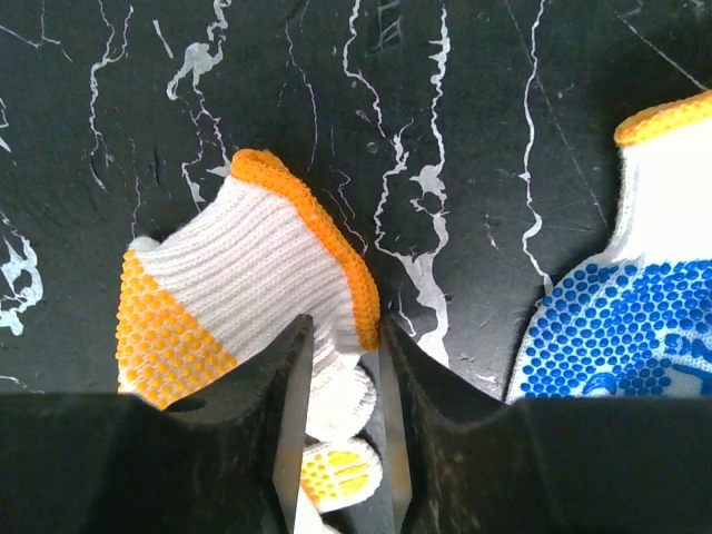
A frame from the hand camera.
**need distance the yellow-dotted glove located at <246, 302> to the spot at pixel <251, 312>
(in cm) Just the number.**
0.4

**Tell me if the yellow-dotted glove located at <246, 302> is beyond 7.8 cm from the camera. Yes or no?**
Yes.

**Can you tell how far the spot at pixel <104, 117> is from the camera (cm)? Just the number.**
14.3

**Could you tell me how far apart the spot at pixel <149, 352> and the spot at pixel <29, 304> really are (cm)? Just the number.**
7.1

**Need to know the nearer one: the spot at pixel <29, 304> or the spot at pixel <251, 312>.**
spot at pixel <251, 312>

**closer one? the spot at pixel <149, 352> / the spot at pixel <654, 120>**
spot at pixel <654, 120>

